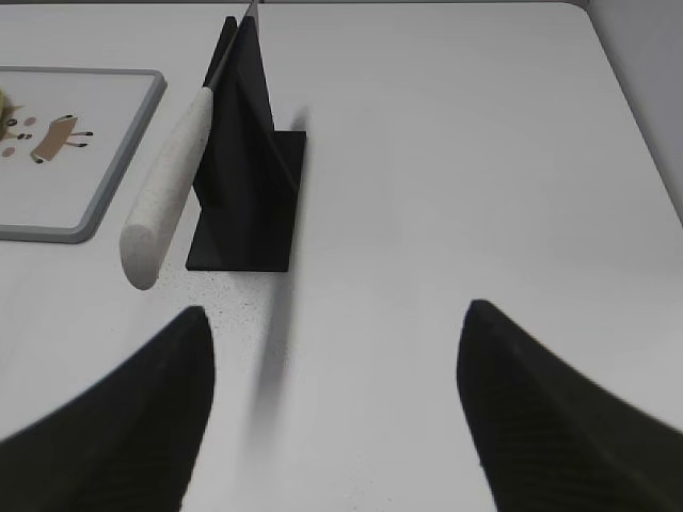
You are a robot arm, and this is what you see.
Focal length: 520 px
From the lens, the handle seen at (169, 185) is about 24.8 cm away.
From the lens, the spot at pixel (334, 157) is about 46.7 cm away.
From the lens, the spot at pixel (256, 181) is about 40.6 cm away.
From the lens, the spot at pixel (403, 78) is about 53.3 cm away.
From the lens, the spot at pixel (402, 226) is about 41.5 cm away.
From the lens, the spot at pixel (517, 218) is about 41.5 cm away.
